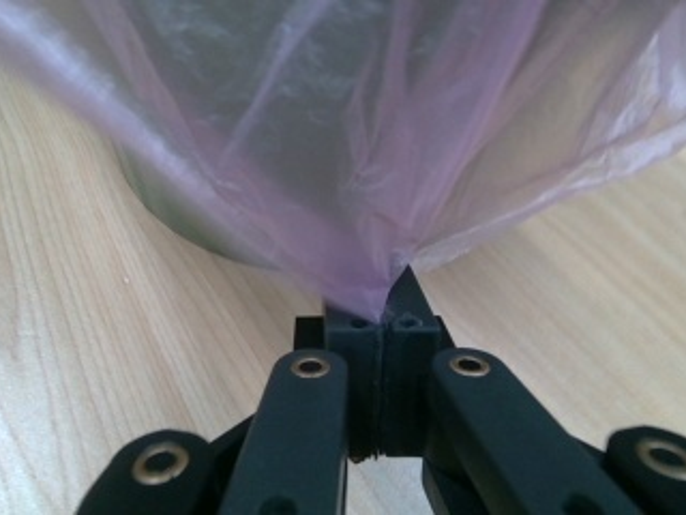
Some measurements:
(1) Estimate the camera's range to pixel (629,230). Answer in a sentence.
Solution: The camera is 0.228 metres from pixel (629,230).
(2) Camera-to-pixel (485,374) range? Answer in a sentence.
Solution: It's 0.070 metres away.
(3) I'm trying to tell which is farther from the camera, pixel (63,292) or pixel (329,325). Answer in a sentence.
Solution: Pixel (63,292) is deeper.
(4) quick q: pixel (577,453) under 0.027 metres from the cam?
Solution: nope
